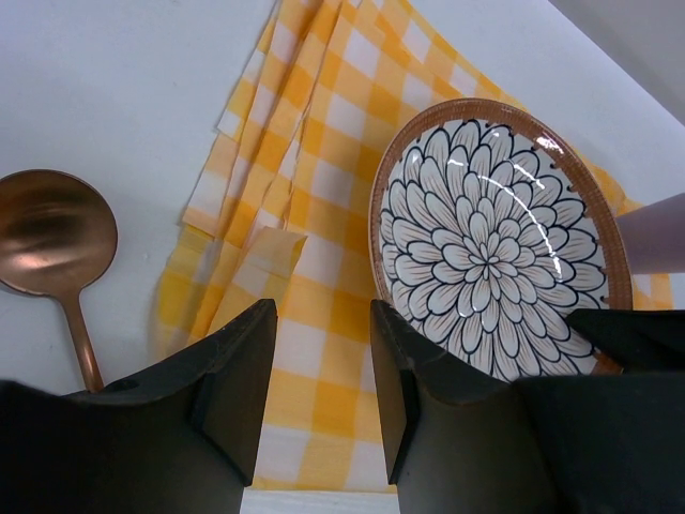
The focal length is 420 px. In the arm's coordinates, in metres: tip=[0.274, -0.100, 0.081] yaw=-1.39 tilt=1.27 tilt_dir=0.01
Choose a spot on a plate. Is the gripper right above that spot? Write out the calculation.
Plate: pixel (492, 236)
Spot straight below the gripper: (262, 337)
Error right in the image ≈ 0.162 m
Error up in the image ≈ 0.083 m
Image right, in the arm's axes = (cos(yaw), sin(yaw)) = (cos(-1.39), sin(-1.39)) = (0.180, -0.984)
Image up, in the arm's axes = (-sin(yaw), cos(yaw)) = (0.984, 0.180)
Move = error right × image right + error up × image up = 0.162 × (0.180, -0.984) + 0.083 × (0.984, 0.180) = (0.111, -0.144) m
Target = tip + move = (0.274, -0.100) + (0.111, -0.144) = (0.385, -0.244) m
Length of the move = √(0.111² + (-0.144)²) = 0.182 m
Lined up (within 0.02 m)? 0.182 ≥ 0.02, so no
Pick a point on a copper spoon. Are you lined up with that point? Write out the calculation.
Copper spoon: pixel (54, 231)
Spot straight below the gripper: (262, 337)
Error right in the image ≈ -0.093 m
Error up in the image ≈ 0.032 m
Image right, in the arm's axes = (cos(yaw), sin(yaw)) = (cos(-1.39), sin(-1.39)) = (0.180, -0.984)
Image up, in the arm's axes = (-sin(yaw), cos(yaw)) = (0.984, 0.180)
Move = error right × image right + error up × image up = -0.093 × (0.180, -0.984) + 0.032 × (0.984, 0.180) = (0.015, 0.097) m
Target = tip + move = (0.274, -0.100) + (0.015, 0.097) = (0.289, -0.003) m
Length of the move = √(0.015² + 0.097²) = 0.098 m
Lined up (within 0.02 m)? 0.098 ≥ 0.02, so no
